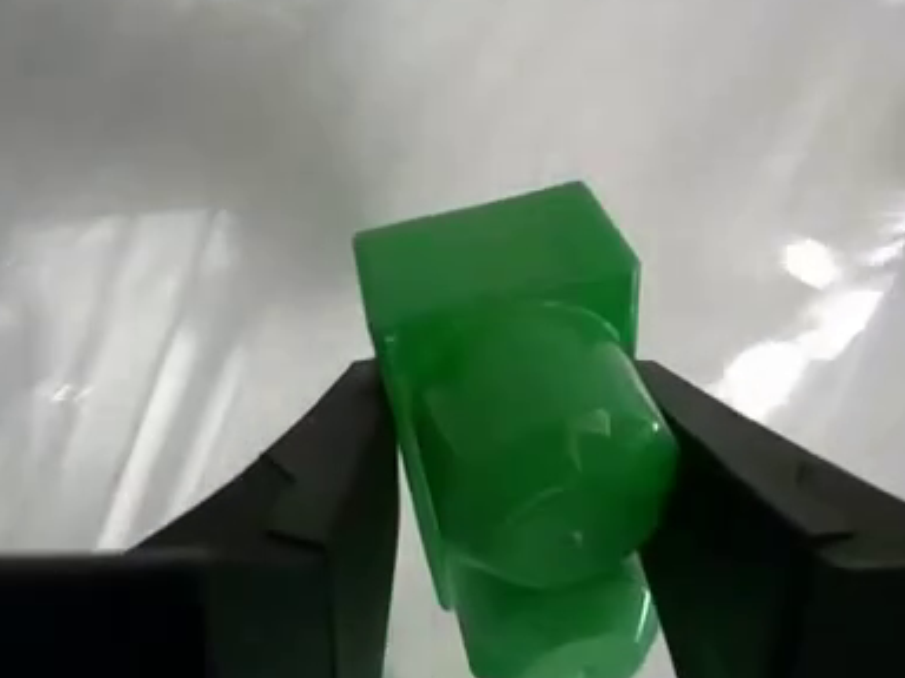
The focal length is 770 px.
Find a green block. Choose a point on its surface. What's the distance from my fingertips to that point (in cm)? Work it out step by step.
Where the fingertips would meet: at (499, 408), depth ≈ 10.9 cm
Green block: at (524, 417), depth ≈ 7.9 cm
Ahead = object depth - fingertip depth = 7.9 - 10.9 = -3.0 cm
Right of the fingertips ≈ 0.0 cm
Down from the fingertips ≈ -0.4 cm
Distance = √(ahead² + right² + down²) = √((-3.0)² + 0.0² + (-0.4)²) = 3.0 cm
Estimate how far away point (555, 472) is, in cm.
7.6
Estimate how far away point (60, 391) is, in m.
0.14
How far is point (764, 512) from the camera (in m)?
0.06
